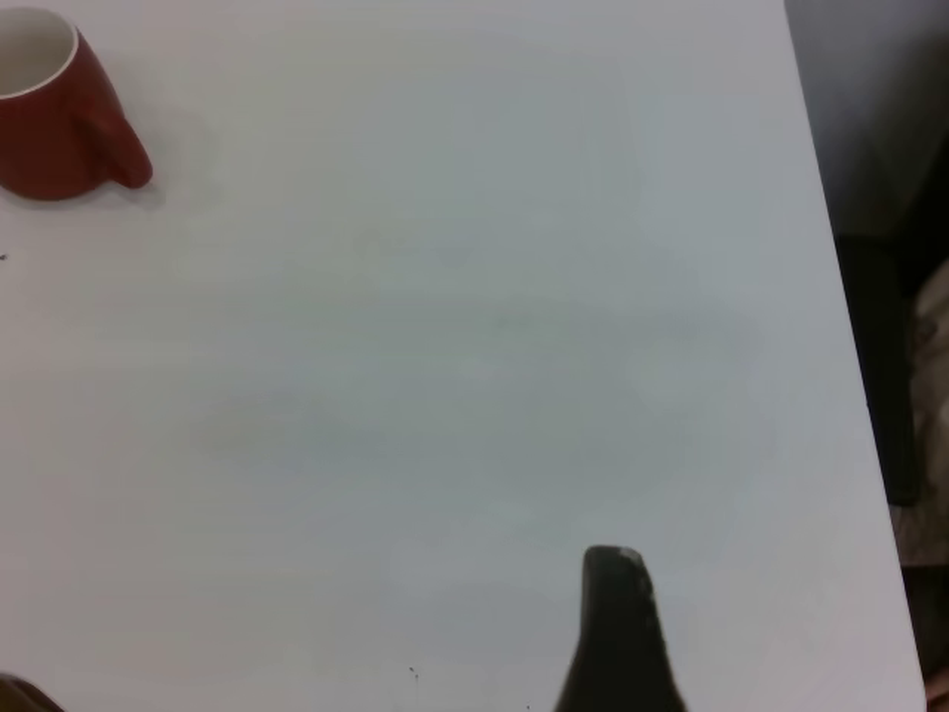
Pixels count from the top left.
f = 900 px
How wide does the handle near <116, 141> measure?
That'd be about 24 mm.
longest dimension the handle near <116, 141>
That's around 57 mm.
Give me the range from the camera to the red cup.
Looks like 529 mm.
